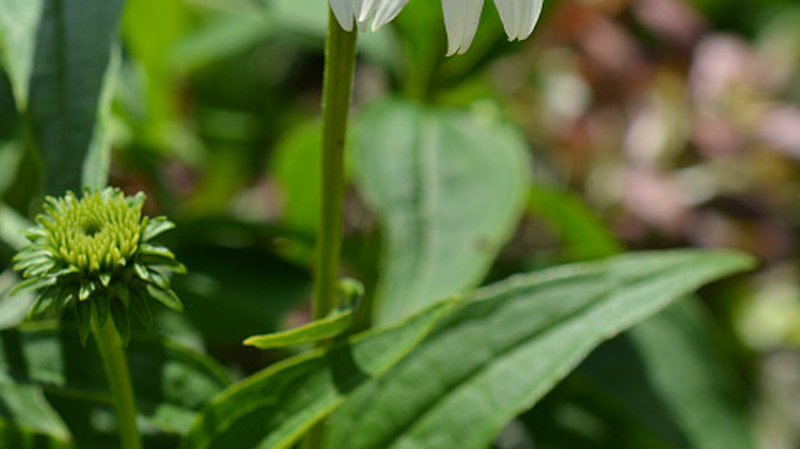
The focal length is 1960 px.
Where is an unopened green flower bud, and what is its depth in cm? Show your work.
Location: (98, 260)
Opposite edges: (29, 240), (182, 271)
Size in the image = sqrt((182 - 29)**2 + (271 - 240)**2) = 156 px
Real size ~ 2.2 cm
Distance = focal length * real size / size in the image = 1960 * 2.2 / 156 = 27.6 cm
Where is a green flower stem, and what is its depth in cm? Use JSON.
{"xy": [325, 305], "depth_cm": 30.8}
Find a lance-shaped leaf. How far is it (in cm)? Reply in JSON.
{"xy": [489, 374], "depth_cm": 33.4}
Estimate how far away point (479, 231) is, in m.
0.389
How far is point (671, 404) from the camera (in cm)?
43.2
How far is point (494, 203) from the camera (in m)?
0.398
